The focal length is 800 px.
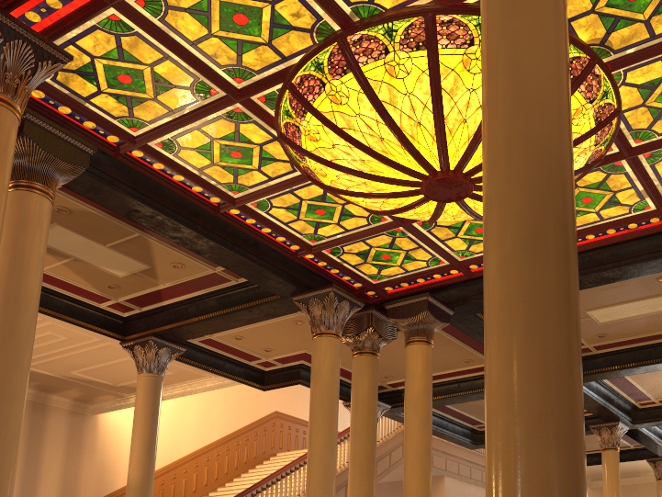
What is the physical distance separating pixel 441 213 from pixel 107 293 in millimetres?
5346

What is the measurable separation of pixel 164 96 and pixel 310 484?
4.42 metres

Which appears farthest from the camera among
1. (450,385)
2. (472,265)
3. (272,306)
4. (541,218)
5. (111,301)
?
(450,385)

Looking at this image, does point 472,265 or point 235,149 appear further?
point 472,265

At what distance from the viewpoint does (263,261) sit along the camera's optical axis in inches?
373

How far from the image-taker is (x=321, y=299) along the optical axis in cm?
987

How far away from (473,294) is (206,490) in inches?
428

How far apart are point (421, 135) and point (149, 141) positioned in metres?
2.59

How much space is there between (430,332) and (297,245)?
198 cm

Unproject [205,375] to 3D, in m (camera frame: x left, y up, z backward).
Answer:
(2.26, -2.27, -14.59)

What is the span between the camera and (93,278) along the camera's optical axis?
35.2 ft

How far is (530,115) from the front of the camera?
120 inches

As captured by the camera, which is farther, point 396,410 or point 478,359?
point 396,410

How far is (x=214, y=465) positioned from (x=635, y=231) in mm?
12987

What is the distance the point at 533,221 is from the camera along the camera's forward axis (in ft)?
9.37

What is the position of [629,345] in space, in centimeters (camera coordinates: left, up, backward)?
(-469, -146, -1215)

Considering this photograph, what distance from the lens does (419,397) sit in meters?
9.58

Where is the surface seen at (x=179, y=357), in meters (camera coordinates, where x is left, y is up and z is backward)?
(2.33, -1.69, -12.64)

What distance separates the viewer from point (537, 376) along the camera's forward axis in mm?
2603

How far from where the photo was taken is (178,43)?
262 inches

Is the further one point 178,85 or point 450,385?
point 450,385

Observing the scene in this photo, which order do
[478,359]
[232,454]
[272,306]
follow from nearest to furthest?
[272,306], [478,359], [232,454]

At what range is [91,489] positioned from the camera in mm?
16199
